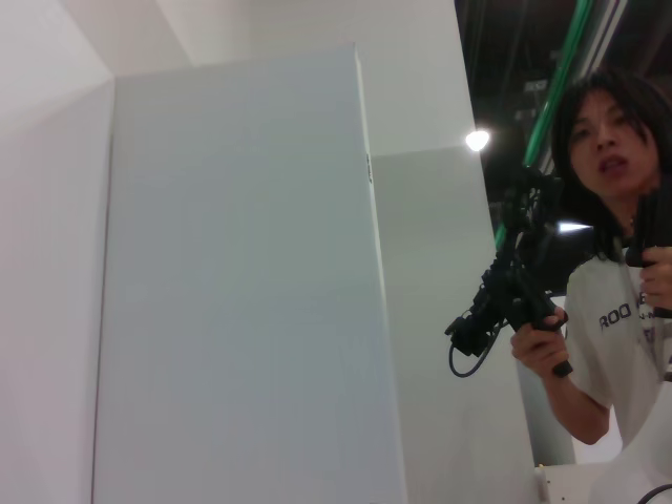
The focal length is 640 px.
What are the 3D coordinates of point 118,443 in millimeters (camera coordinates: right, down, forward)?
(-256, 231, 784)

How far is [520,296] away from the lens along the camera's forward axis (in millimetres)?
931

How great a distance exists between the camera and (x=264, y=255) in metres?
0.85

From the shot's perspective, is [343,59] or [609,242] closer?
[343,59]

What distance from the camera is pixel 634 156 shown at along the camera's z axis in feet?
3.39

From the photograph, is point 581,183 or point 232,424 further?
point 581,183

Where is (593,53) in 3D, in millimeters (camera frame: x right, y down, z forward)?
(1273, -970, 3108)

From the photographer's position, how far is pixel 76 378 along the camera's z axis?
770 millimetres

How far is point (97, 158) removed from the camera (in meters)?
0.89

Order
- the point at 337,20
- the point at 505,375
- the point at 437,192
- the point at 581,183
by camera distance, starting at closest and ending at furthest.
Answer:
1. the point at 581,183
2. the point at 505,375
3. the point at 437,192
4. the point at 337,20

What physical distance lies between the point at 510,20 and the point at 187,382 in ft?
12.32

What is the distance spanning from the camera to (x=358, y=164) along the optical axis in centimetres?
88.9

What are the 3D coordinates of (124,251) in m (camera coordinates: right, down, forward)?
(-0.277, -0.004, 0.869)

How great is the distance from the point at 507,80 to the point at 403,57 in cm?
235.4

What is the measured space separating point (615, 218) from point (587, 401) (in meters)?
0.32

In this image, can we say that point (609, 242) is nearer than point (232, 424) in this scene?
No

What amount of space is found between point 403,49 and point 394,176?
1.784 ft

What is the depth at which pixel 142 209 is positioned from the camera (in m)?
0.89

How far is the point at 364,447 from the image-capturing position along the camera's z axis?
0.76 meters

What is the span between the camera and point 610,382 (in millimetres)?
1081

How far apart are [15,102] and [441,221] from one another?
1.47 meters

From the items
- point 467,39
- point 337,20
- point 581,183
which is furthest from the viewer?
point 467,39

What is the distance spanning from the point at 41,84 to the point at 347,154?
1.295ft
